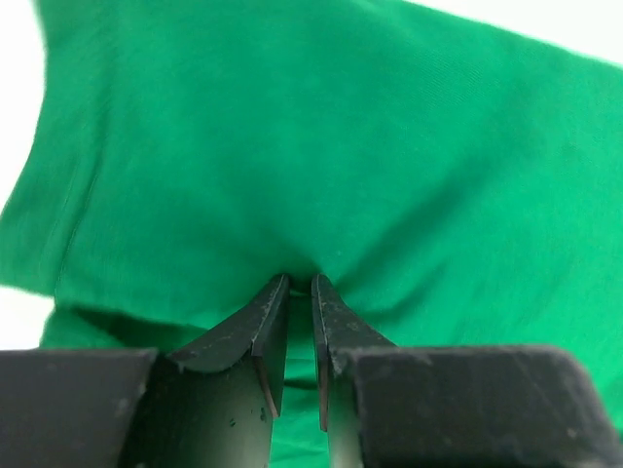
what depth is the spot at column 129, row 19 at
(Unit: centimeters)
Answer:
About 11.2 cm.
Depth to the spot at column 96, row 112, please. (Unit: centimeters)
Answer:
12.1 cm or so.
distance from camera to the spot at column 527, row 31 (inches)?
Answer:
The spot at column 527, row 31 sits about 4.7 in away.
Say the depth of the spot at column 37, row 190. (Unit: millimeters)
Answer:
It's about 130 mm away.
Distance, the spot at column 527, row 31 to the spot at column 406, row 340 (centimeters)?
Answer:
Estimated: 11.6 cm.
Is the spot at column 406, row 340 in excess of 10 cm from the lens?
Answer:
yes
